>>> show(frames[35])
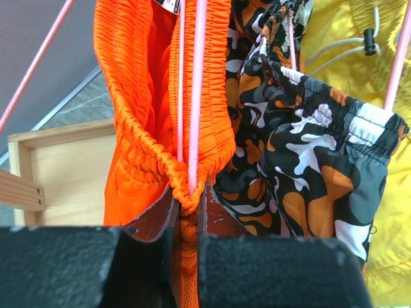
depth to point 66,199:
19.0 inches
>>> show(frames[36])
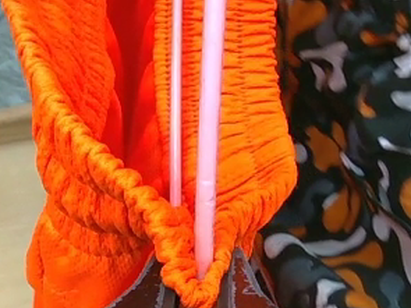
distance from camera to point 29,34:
6.3 inches
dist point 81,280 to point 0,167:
17.6 inches
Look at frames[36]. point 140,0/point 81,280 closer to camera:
Point 81,280
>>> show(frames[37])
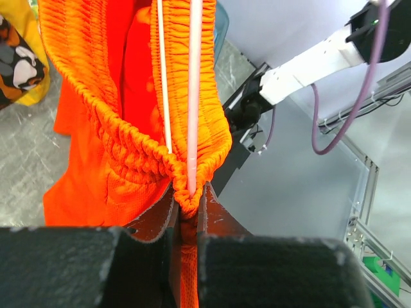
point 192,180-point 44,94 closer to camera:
Point 192,180
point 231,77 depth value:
29.6 inches
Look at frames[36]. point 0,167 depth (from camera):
22.5 inches
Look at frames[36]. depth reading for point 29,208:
22.0 inches
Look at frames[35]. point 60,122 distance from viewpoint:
20.9 inches
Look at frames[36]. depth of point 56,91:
5.8 inches
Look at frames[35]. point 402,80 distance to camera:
8.3 inches
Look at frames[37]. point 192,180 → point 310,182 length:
27.6 inches
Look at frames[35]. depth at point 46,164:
19.4 inches
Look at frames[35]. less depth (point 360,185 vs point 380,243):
Point 360,185
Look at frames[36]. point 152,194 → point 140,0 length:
3.9 inches
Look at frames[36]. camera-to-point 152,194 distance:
5.0 inches
